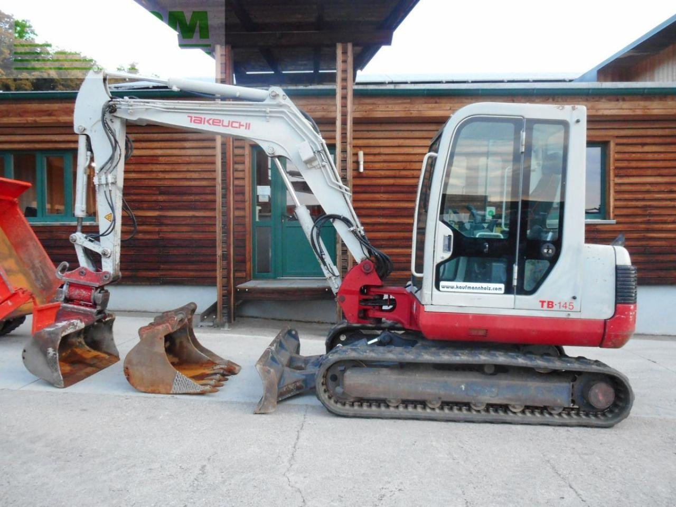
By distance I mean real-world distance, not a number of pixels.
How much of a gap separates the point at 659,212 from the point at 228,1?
7.79m

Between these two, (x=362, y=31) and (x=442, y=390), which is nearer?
(x=442, y=390)

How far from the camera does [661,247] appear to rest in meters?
8.95

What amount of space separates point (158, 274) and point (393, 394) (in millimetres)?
6168

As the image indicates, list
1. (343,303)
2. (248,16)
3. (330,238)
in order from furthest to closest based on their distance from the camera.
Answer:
1. (330,238)
2. (248,16)
3. (343,303)

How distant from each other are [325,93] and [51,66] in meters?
13.7

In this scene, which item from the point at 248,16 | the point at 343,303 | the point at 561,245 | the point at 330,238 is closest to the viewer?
the point at 561,245

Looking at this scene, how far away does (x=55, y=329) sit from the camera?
4797mm

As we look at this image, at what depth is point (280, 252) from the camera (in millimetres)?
9250

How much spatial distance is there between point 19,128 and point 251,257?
4.77 meters

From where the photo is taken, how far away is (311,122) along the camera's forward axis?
528cm

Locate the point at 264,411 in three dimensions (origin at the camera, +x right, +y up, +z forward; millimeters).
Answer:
(-636, -1361, 4477)

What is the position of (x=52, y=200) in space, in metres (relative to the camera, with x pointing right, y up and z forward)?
(-5.25, 0.97, 9.55)

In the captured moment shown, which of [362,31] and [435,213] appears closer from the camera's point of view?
[435,213]

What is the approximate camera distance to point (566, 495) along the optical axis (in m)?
3.21

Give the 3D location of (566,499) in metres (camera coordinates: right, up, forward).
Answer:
(1.40, -1.50, 3.16)

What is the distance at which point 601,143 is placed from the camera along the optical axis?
29.7 feet

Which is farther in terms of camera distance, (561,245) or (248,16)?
(248,16)

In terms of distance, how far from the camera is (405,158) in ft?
29.3

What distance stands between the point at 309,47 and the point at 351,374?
6.20 meters

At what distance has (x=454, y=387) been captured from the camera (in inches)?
170

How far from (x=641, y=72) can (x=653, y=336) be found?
6535 millimetres

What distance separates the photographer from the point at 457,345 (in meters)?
4.66
